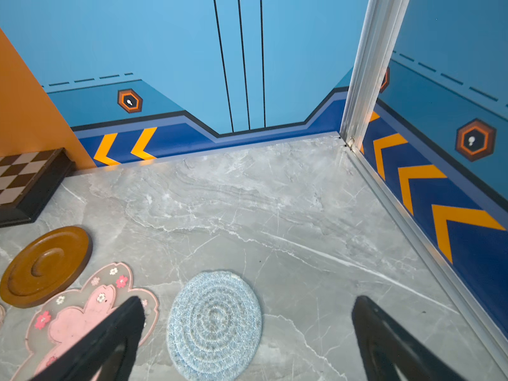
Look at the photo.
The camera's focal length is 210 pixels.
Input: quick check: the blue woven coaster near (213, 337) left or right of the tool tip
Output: left
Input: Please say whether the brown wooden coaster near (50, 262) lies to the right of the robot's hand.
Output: no
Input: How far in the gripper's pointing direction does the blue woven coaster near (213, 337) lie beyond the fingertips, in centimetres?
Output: 7.5 centimetres
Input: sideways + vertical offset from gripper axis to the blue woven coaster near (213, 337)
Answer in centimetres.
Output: left: 3.5 centimetres, down: 15.5 centimetres
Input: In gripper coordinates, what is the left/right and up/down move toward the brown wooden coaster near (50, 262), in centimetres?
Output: left: 28.4 centimetres, down: 14.8 centimetres
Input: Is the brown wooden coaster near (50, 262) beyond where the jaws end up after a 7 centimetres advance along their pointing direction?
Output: yes
